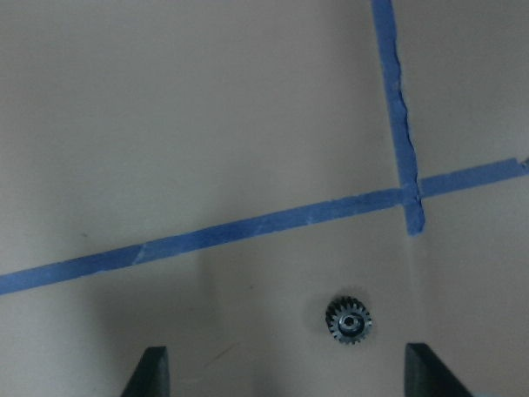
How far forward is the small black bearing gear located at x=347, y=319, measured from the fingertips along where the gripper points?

Only counting the approach direction, the small black bearing gear located at x=347, y=319 is forward of the fingertip plane by 4.7 centimeters.

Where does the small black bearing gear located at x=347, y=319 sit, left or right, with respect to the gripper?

Measured against the claw, the small black bearing gear located at x=347, y=319 lies right.

